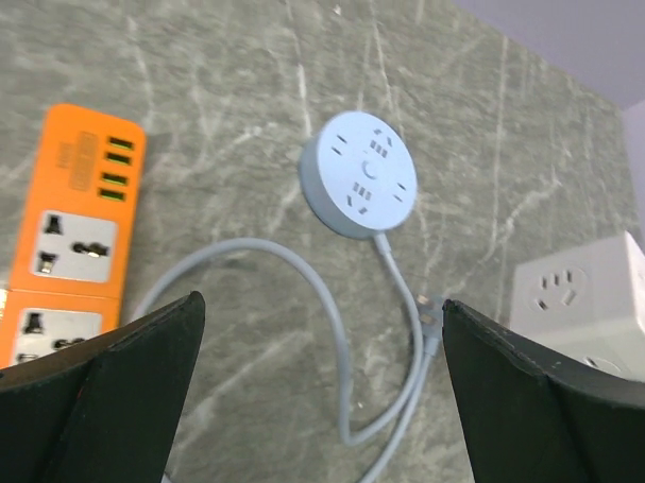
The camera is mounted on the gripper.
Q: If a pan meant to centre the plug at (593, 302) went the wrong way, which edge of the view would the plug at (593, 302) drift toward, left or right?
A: right
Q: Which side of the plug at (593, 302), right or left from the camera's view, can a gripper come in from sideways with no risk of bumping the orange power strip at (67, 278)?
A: right
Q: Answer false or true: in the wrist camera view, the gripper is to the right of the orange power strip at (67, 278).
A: true
